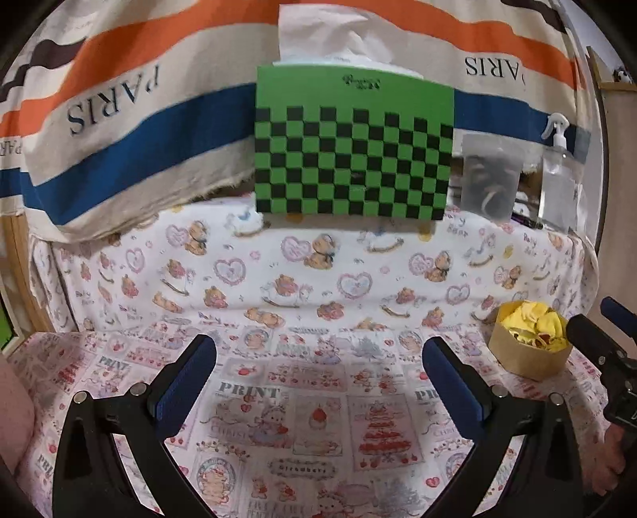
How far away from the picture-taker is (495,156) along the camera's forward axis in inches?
8.34

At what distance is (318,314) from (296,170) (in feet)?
0.53

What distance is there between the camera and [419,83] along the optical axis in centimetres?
15.1

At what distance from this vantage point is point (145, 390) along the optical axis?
0.199 ft

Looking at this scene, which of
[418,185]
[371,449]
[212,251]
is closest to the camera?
[371,449]

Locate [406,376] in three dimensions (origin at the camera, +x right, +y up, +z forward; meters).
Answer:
(0.087, -0.107, 0.209)

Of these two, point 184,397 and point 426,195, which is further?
point 426,195

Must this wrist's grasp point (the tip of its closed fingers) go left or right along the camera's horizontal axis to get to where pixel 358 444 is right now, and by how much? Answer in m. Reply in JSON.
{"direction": "right", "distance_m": 0.031}

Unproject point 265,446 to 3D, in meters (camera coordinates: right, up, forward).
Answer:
(-0.036, -0.129, 0.137)

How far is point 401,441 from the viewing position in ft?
0.47

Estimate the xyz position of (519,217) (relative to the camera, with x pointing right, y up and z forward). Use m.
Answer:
(0.294, 0.071, 0.260)

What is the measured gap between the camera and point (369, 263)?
0.798 ft

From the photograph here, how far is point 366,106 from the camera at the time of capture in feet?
0.53

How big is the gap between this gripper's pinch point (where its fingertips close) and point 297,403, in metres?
0.09

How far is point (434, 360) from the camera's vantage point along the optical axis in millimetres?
92

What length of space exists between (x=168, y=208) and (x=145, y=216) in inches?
1.18

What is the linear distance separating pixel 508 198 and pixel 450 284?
0.460ft

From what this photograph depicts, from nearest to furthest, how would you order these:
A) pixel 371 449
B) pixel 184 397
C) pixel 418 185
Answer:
pixel 184 397, pixel 371 449, pixel 418 185

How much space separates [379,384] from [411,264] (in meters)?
0.13

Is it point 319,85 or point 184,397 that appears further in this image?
point 319,85

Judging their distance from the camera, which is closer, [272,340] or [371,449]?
[371,449]

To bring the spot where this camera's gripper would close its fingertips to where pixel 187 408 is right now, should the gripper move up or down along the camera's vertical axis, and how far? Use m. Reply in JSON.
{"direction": "down", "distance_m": 0.020}

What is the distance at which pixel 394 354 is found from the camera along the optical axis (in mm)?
240

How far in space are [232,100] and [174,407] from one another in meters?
0.26

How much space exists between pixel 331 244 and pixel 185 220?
0.15m

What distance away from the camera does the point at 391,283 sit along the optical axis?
0.25 meters

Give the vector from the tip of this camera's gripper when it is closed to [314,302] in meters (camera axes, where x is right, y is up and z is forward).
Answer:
(-0.002, -0.004, 0.130)
